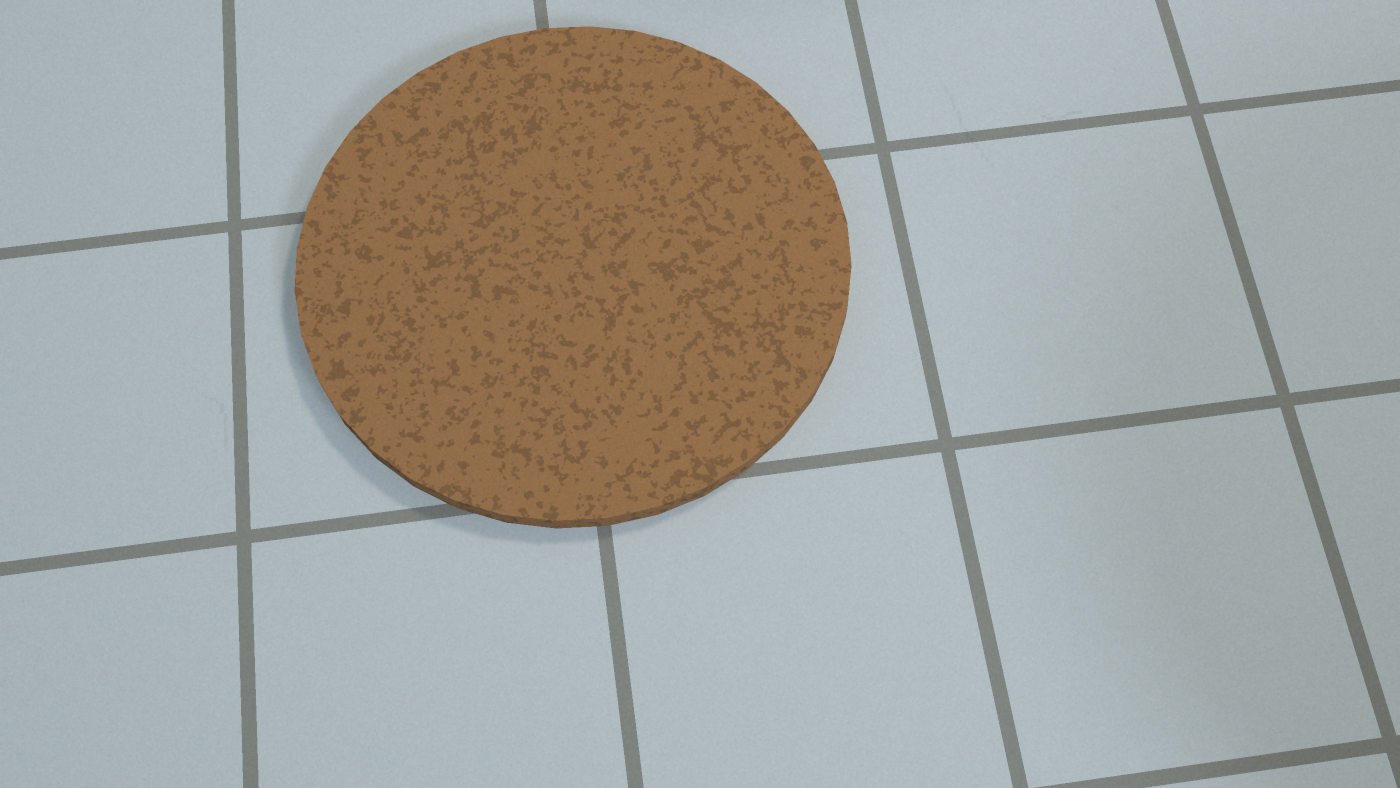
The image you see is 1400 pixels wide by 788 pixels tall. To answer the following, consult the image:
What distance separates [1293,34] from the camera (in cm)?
29.6

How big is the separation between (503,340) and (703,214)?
42mm

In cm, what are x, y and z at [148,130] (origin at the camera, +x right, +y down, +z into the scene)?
(-10.0, -4.8, 28.7)

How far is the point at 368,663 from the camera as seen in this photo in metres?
0.249

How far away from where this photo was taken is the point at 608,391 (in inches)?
10.34

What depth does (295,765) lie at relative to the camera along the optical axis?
243 millimetres

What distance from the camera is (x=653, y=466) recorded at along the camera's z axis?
0.845 ft

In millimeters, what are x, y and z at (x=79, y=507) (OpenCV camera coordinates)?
(-102, 19, 259)

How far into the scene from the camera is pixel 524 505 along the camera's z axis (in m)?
0.255

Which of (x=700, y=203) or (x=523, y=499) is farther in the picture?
(x=700, y=203)

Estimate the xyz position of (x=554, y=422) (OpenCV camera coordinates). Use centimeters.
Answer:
(-2.4, 0.5, 26.1)

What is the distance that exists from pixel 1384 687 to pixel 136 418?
207 mm

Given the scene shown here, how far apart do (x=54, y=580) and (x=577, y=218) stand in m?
0.104

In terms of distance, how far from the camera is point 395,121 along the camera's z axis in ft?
0.929

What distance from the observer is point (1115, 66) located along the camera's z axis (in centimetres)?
29.3

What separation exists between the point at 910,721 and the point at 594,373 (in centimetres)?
7.6

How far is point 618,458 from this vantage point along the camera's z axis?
0.847 ft

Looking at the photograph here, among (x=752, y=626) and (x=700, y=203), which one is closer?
(x=752, y=626)

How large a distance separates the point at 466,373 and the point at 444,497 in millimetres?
22

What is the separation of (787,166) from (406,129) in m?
0.068
